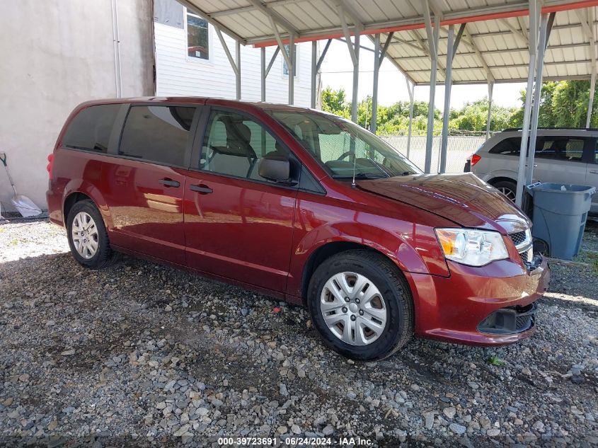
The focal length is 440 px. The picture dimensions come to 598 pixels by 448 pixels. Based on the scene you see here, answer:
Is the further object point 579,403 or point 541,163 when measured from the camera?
point 541,163

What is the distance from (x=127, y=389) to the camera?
2.76 metres

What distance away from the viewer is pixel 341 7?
7.80 m

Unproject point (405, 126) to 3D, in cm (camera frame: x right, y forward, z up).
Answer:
(901, 3728, 824)

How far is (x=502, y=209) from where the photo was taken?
3264 millimetres

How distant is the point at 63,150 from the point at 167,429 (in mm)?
3635

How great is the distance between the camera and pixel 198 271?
389 centimetres

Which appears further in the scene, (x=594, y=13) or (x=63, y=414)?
(x=594, y=13)

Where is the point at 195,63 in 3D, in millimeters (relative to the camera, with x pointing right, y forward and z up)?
(-2835, 12133, 4409)

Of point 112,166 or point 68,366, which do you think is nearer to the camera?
point 68,366

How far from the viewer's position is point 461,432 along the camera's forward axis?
8.12 ft

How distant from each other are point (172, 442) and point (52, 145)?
8.01 metres

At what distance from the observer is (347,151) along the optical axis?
12.3 feet

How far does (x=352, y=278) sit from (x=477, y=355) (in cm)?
119

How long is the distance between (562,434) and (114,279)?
4072 mm

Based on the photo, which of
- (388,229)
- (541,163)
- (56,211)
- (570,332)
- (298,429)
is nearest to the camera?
(298,429)

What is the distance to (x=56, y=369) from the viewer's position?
296 centimetres

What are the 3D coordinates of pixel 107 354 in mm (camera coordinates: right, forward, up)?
(-1374, 3168, -938)

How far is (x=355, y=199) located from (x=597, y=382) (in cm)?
206

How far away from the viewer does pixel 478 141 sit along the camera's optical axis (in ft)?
53.9

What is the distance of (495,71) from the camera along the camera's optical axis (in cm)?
1344

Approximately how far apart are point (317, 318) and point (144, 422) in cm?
132

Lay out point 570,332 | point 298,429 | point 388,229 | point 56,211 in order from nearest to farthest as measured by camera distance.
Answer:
point 298,429 → point 388,229 → point 570,332 → point 56,211
